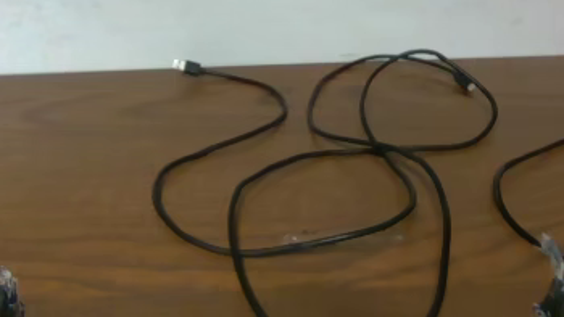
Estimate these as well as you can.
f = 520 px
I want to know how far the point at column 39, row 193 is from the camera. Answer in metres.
about 0.413 metres
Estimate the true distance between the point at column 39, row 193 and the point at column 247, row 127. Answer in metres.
about 0.190 metres
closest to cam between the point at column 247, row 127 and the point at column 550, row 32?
the point at column 247, row 127
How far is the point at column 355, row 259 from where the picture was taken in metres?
about 0.349 metres
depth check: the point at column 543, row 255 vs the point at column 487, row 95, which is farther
the point at column 487, row 95
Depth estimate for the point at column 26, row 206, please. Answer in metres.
about 0.399 metres
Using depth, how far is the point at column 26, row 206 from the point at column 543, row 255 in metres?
about 0.374 metres
